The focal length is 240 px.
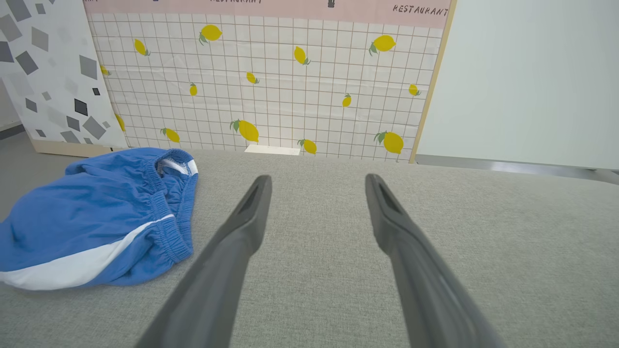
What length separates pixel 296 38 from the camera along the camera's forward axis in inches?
31.61

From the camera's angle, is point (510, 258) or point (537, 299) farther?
point (510, 258)

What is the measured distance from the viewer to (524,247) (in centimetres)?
26.4

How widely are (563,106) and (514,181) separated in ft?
3.175

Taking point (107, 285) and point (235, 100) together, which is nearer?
point (107, 285)

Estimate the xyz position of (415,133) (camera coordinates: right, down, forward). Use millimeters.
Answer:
(421, -120, 923)

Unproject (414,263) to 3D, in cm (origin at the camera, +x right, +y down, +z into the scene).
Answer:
(2.9, 2.8, 6.5)

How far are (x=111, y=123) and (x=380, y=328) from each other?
1.294 metres

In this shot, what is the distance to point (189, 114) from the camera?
0.970 metres

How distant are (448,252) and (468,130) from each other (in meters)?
1.026

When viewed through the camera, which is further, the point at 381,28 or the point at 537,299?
the point at 381,28

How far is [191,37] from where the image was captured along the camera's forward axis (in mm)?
826

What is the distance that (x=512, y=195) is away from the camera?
0.363m

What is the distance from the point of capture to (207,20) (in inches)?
31.27

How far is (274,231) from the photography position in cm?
27.1

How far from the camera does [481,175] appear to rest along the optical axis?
0.432 m

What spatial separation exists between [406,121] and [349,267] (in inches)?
31.34

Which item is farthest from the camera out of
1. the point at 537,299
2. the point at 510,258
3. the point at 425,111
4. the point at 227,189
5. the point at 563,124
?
the point at 563,124

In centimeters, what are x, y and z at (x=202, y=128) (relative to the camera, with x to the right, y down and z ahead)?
(-44.8, -15.0, 99.6)

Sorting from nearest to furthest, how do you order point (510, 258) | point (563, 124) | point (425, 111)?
point (510, 258), point (425, 111), point (563, 124)

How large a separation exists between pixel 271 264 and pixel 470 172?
1.368 feet

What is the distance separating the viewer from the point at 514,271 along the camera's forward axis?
235 mm

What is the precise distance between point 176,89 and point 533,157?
5.394ft
